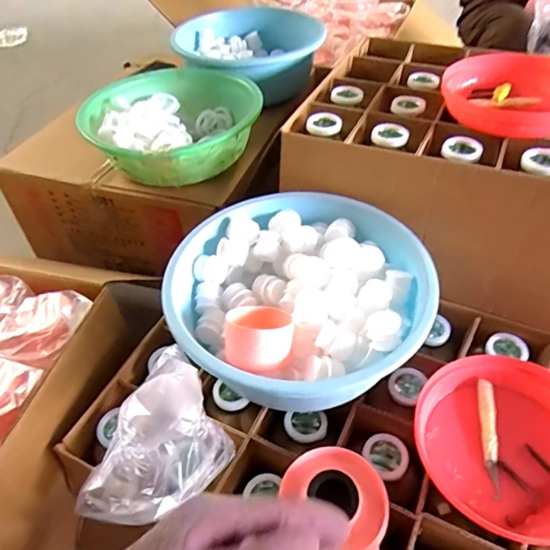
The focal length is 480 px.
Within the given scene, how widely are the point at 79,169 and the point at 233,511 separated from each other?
100.9 centimetres

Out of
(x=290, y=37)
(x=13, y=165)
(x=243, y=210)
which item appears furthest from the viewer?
(x=290, y=37)

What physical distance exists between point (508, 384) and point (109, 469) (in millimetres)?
536

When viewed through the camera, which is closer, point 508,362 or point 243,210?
point 508,362

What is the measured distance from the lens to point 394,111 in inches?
34.12

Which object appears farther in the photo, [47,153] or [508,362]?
[47,153]

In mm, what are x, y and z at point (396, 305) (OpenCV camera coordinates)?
(175, 44, 692)

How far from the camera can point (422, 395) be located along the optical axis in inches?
24.95

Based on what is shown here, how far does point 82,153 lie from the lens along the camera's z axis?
3.642 ft

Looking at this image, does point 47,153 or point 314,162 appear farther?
point 47,153

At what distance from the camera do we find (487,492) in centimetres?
57.8

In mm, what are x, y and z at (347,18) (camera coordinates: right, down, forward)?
(249, -886, 1648)

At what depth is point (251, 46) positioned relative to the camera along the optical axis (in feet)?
4.237

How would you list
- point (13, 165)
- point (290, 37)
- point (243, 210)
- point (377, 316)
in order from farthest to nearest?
point (290, 37), point (13, 165), point (243, 210), point (377, 316)

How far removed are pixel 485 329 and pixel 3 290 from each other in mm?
779

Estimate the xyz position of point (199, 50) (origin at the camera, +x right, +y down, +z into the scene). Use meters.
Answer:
(-0.197, -0.584, 1.242)

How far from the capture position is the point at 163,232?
1.006 meters

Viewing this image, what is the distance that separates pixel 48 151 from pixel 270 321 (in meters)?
0.730

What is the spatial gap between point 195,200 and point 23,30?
191.9cm

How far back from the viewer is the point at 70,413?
66.3cm

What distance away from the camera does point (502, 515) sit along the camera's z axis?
560 mm

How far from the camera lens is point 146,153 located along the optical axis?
819mm

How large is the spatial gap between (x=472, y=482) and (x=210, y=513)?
45.5cm
